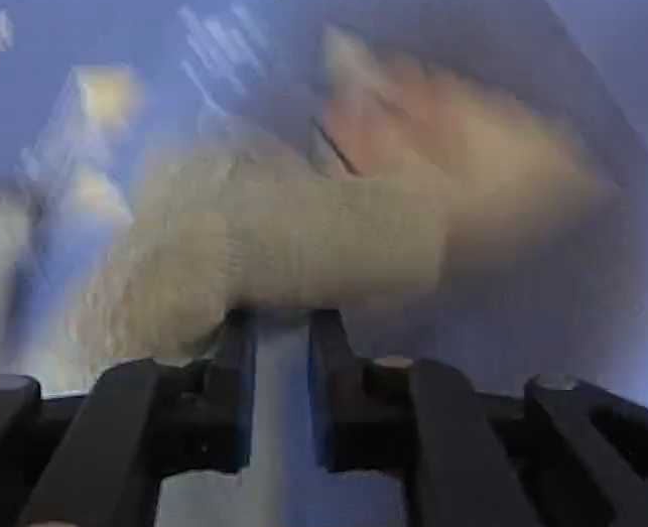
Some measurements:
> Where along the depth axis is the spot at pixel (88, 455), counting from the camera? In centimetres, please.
7.4
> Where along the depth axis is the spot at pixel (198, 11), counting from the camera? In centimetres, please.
33.0
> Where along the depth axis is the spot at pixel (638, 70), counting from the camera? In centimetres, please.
18.3
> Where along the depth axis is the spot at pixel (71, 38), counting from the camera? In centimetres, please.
40.2
